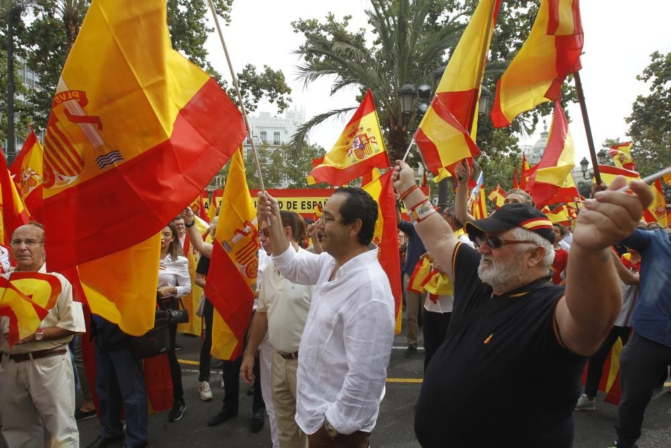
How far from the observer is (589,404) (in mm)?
4738

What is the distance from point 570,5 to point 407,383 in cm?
430

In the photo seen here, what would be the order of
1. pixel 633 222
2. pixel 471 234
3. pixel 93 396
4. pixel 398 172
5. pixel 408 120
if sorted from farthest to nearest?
pixel 408 120 → pixel 93 396 → pixel 398 172 → pixel 471 234 → pixel 633 222

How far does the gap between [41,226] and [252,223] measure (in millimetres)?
1710

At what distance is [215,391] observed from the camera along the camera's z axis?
5293 millimetres

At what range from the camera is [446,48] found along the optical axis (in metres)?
12.6

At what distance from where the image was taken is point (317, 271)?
3004mm

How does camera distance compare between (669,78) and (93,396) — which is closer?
(93,396)

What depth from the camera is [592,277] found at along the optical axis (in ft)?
4.40

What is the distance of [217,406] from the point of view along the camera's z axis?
4.88 meters

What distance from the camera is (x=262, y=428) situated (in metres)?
4.37

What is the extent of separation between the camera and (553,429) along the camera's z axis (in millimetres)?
1725

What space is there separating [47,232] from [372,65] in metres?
11.9

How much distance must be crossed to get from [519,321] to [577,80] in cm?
137

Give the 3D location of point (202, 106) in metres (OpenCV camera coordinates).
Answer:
(-0.77, -0.68, 2.66)

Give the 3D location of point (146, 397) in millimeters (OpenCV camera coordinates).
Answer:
(-1654, 1522, 4023)

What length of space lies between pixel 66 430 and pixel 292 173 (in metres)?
33.7

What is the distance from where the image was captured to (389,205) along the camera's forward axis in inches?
189

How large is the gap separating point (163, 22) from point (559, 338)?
243 cm

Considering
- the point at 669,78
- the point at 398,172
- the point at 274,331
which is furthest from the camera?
the point at 669,78

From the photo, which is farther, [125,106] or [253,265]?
[253,265]

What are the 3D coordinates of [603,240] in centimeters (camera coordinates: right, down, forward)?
(72, 4, 123)
